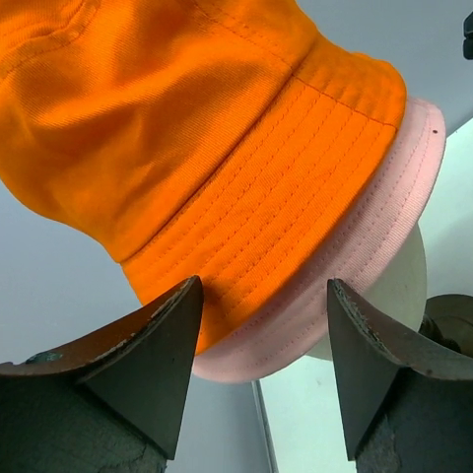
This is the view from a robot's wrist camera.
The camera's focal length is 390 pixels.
> Keeping the pink brim near [360, 251] where it is, which way must the orange hat near [192, 147] be moved to reach it, right or left?
right
> Which way does the pink brim near [360, 251] have to go in the picture to reach the orange hat near [192, 147]? Up or down?
up
> Would the fingertips end up beyond the orange hat near [192, 147] if the gripper moved forward exactly 2 cm? (Y/N)
N
